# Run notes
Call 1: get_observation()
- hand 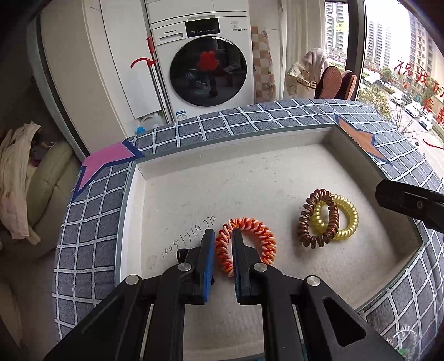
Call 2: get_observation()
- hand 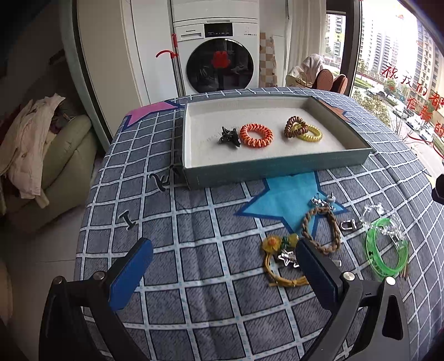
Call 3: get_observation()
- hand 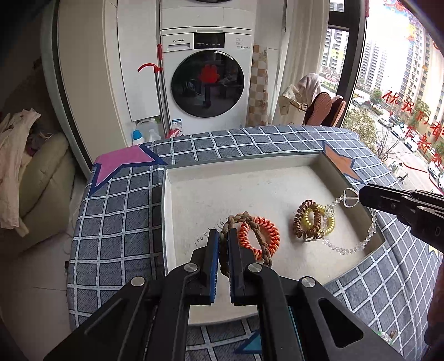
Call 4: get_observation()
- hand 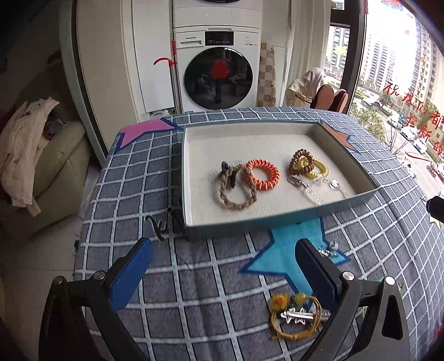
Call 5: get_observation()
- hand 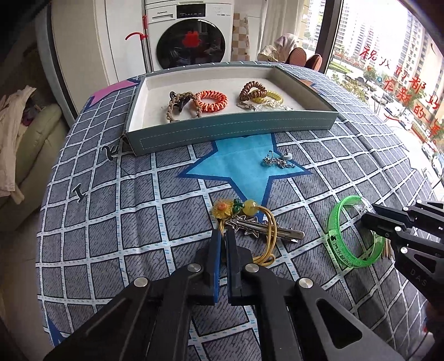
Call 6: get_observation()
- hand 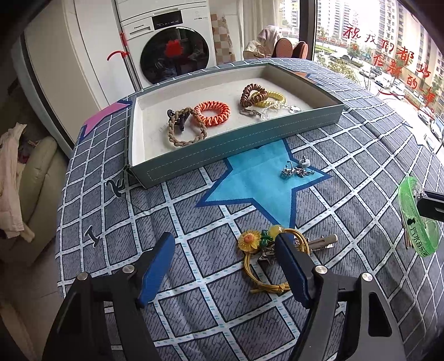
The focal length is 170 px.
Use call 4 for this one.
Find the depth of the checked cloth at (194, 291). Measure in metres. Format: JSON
{"value_m": 0.146}
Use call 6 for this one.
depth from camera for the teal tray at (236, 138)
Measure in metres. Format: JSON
{"value_m": 0.165}
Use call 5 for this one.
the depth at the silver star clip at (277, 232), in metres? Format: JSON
{"value_m": 0.130}
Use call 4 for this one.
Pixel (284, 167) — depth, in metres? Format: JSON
{"value_m": 0.266}
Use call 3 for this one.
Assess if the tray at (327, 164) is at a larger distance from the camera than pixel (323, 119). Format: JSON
{"value": false}
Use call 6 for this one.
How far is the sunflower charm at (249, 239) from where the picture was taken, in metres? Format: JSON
{"value_m": 0.126}
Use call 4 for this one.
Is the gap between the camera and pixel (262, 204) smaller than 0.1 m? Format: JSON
{"value": false}
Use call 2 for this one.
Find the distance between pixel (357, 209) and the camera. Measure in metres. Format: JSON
{"value_m": 0.171}
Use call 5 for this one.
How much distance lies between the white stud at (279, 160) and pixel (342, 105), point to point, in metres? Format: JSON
{"value_m": 0.312}
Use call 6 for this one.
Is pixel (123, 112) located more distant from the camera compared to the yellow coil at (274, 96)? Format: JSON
{"value": true}
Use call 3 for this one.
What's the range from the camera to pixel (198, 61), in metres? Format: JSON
{"value_m": 0.838}
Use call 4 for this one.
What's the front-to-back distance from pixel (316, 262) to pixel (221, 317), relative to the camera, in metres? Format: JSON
{"value_m": 0.050}
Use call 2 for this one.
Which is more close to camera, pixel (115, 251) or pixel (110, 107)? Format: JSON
{"value": "pixel (115, 251)"}
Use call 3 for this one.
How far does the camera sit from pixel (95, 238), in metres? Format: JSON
{"value_m": 0.195}
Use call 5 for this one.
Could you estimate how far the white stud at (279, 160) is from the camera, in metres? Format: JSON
{"value_m": 0.176}
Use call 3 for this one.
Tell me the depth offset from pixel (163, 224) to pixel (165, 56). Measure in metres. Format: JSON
{"value_m": 0.570}
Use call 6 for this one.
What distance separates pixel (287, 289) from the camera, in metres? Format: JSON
{"value_m": 0.106}
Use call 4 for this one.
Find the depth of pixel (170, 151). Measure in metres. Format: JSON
{"value_m": 0.301}
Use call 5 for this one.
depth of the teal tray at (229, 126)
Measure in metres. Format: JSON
{"value_m": 0.182}
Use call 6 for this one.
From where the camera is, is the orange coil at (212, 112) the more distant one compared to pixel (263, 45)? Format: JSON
{"value": false}
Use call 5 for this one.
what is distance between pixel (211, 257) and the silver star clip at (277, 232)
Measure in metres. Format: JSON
{"value_m": 0.065}
